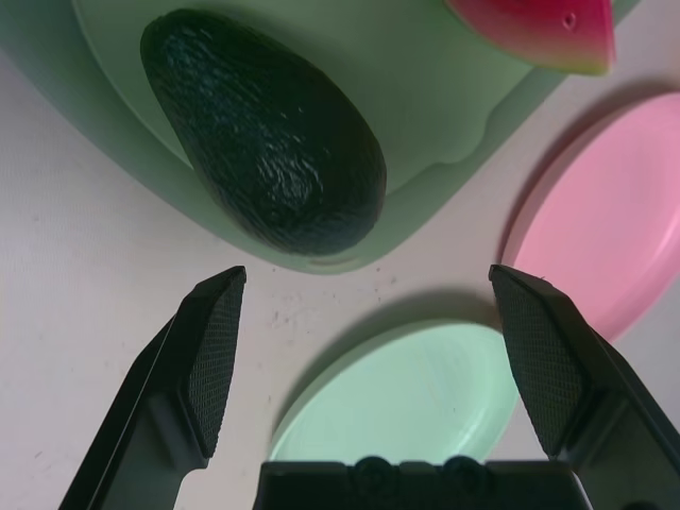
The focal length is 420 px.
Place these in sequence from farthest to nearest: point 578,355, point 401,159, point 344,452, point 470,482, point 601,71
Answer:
1. point 344,452
2. point 401,159
3. point 601,71
4. point 578,355
5. point 470,482

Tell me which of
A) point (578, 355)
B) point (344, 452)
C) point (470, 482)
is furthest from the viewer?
point (344, 452)

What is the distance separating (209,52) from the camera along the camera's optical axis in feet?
0.424

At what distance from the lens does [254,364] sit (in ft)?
0.747

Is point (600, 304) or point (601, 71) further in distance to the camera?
point (600, 304)

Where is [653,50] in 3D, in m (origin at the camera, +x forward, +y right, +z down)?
(0.225, 0.173, -0.111)

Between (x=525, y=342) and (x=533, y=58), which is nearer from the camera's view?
(x=525, y=342)

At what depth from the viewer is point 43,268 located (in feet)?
0.552

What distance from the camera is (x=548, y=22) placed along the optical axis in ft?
0.469

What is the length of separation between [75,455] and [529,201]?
0.925 ft

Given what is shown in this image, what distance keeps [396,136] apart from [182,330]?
0.143 metres

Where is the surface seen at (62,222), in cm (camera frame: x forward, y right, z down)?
(16.3, -10.7, -1.3)

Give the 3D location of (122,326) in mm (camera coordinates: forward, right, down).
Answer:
(193, -98, 33)

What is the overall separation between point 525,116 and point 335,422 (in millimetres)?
207

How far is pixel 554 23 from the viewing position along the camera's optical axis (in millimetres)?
142

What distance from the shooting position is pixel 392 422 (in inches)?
11.08

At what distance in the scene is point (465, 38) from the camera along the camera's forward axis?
0.613 feet

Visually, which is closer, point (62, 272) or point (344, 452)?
point (62, 272)

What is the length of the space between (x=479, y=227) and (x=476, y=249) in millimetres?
14

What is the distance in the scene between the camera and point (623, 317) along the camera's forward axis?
0.308 metres

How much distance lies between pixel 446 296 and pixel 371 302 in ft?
0.164

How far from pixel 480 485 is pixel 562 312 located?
0.050 meters

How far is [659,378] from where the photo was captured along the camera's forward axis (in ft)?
1.246
